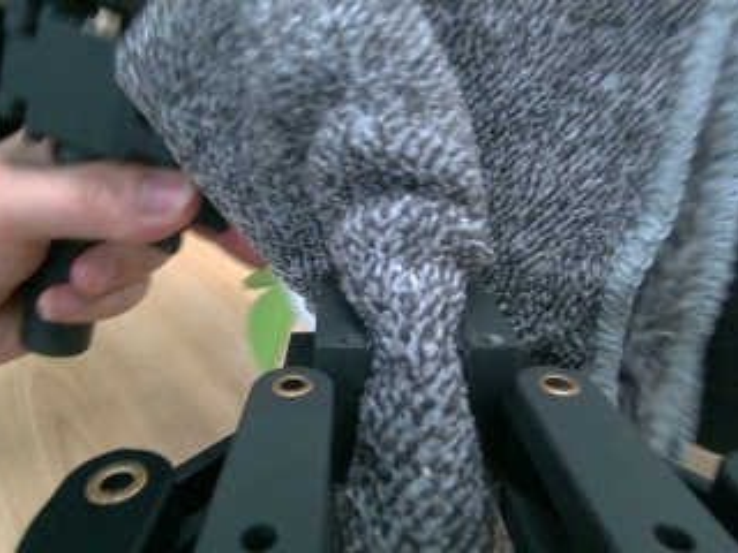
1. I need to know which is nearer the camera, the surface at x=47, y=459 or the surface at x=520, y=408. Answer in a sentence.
Of the surface at x=520, y=408 and the surface at x=47, y=459, the one nearer the lens is the surface at x=520, y=408.
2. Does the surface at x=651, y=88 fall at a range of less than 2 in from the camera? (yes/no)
no
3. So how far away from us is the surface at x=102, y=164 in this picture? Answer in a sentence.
From the viewpoint of this photo, the surface at x=102, y=164 is 5 in away.
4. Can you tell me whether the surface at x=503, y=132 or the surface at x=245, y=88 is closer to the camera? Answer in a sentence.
Comparing how far the surface at x=503, y=132 and the surface at x=245, y=88 are from the camera, the nearer is the surface at x=245, y=88.
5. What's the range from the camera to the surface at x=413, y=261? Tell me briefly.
The surface at x=413, y=261 is at a depth of 3 in.
